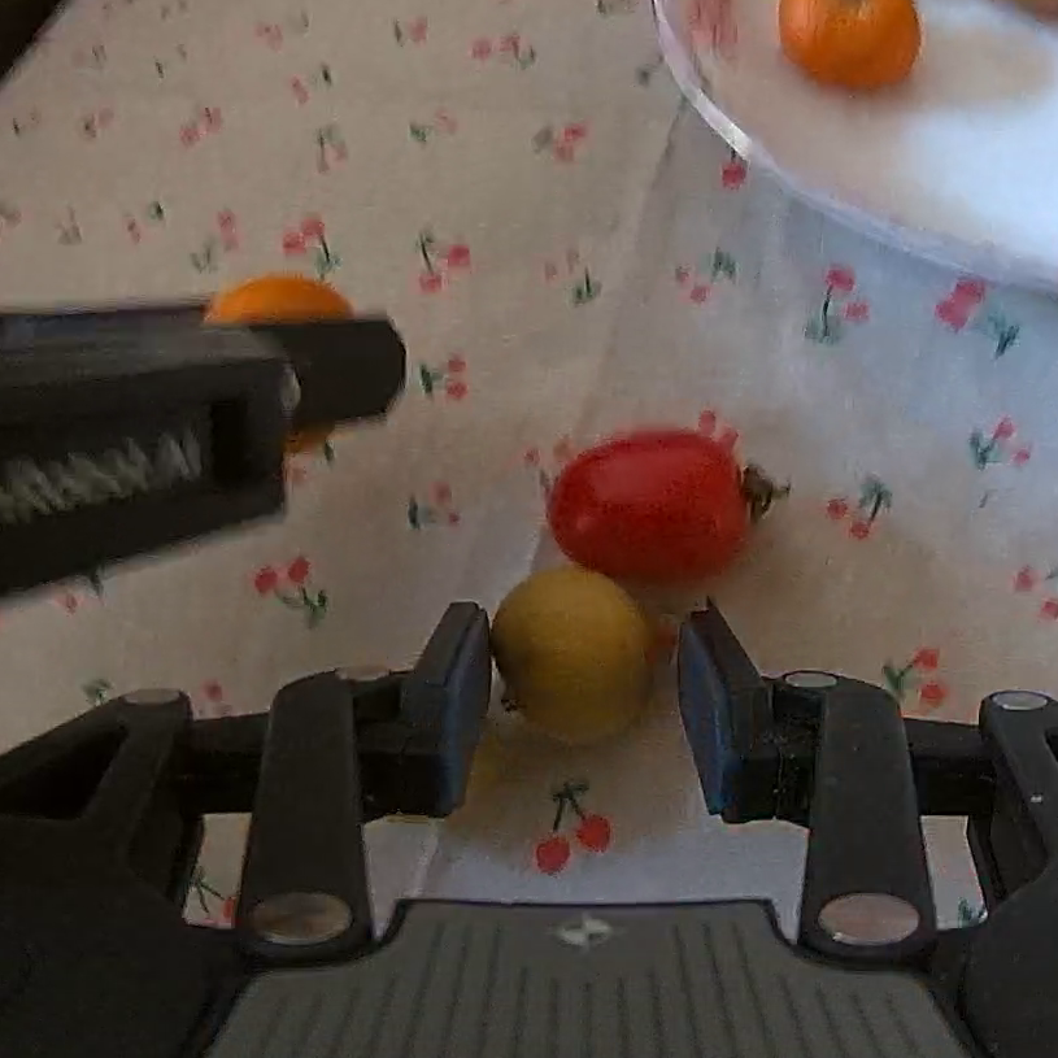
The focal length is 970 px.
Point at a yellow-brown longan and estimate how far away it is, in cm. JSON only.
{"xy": [575, 656], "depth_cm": 13.7}
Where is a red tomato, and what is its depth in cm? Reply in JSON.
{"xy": [651, 503], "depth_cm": 16.7}
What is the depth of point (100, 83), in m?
0.29
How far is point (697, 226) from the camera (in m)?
0.22
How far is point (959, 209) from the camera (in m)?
0.20
